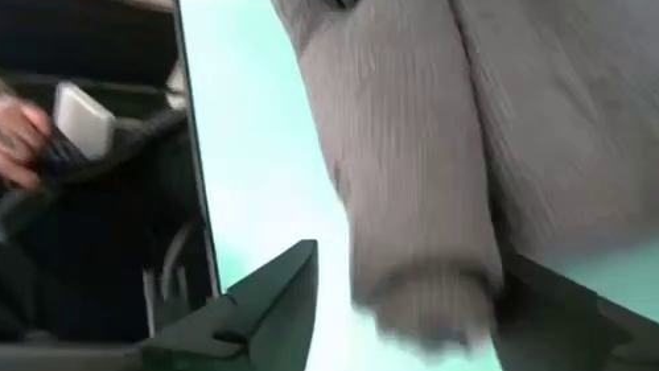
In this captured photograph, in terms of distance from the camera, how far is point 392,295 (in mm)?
88

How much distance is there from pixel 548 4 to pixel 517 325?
9.2 centimetres

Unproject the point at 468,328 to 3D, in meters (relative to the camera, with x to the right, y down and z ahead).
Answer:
(0.027, 0.028, 0.082)

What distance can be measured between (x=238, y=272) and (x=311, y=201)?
0.09 m

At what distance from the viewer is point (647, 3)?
10.6 centimetres

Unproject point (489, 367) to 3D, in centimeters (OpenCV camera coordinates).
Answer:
(5.8, 6.6, 14.9)

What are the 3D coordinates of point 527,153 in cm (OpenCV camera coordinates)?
(5.5, -0.9, 11.4)

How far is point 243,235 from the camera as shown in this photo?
28.0cm

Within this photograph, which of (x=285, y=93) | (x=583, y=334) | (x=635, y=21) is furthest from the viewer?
(x=285, y=93)

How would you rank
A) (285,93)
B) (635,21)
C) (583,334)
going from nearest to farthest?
1. (583,334)
2. (635,21)
3. (285,93)

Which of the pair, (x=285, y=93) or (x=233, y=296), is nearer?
(x=233, y=296)

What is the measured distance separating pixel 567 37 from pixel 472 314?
0.282ft

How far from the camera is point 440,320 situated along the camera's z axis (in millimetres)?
83

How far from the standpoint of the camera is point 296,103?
0.24 m

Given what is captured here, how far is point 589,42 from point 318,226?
147 mm

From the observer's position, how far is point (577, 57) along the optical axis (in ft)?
0.38

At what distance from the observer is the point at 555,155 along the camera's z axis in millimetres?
113

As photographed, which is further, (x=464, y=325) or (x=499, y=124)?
(x=499, y=124)

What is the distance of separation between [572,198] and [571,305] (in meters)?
0.05

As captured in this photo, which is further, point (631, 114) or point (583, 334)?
point (631, 114)

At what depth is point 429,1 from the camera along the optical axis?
4.56 inches

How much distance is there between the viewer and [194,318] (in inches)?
2.63

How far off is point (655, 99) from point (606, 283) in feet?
0.17
